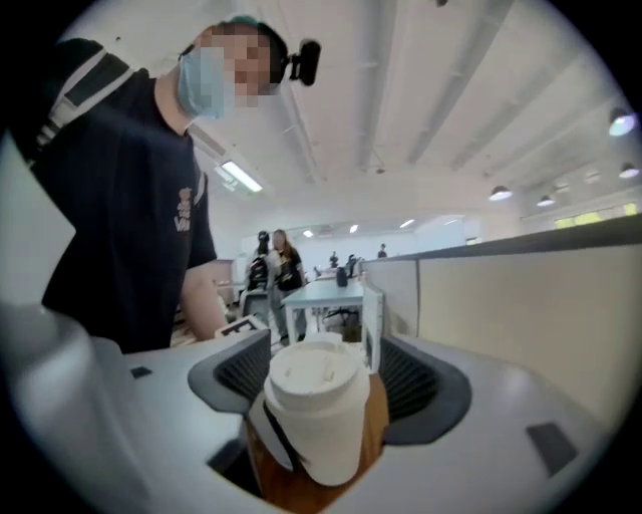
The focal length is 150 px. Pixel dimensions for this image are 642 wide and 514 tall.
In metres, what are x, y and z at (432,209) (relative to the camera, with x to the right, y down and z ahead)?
(3.032, -1.340, 3.537)

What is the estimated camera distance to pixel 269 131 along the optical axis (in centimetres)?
222.1

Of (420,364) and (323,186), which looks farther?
(323,186)

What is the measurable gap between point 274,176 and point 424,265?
4.089m

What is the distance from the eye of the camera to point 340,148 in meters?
2.952

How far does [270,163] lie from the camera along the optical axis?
3.076m

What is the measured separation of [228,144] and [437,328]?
3.662 metres

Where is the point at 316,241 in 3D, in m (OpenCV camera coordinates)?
(-0.210, -0.526, 4.827)

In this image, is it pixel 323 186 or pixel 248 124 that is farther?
pixel 323 186

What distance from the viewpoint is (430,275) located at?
0.475 m

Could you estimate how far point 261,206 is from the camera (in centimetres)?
433.9

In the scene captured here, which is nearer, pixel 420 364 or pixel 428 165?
pixel 420 364

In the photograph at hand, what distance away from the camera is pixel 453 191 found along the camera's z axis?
3317 millimetres

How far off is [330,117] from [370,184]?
214.7 centimetres

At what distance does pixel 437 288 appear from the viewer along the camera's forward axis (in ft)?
1.421

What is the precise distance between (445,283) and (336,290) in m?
1.097

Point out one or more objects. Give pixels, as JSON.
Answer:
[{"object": "lid", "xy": [312, 388]}]

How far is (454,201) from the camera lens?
3334 millimetres
